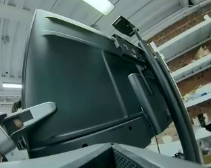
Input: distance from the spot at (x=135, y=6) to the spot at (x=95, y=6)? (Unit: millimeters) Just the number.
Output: 953
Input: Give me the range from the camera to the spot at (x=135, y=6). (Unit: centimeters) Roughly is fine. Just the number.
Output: 168
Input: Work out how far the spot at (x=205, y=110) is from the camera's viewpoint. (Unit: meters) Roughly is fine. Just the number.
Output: 1.22
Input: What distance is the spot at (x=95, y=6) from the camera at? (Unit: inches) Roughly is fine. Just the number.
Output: 48
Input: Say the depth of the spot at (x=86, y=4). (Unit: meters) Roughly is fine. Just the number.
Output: 1.50
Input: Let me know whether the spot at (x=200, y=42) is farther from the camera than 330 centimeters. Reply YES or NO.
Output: NO
